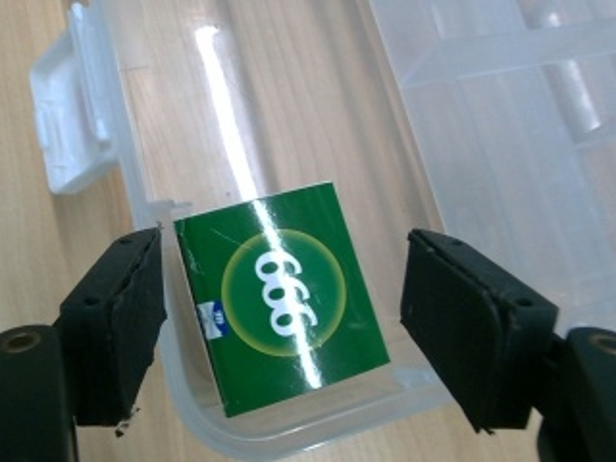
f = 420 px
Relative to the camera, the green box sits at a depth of 0.176m.
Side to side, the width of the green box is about 0.071m.
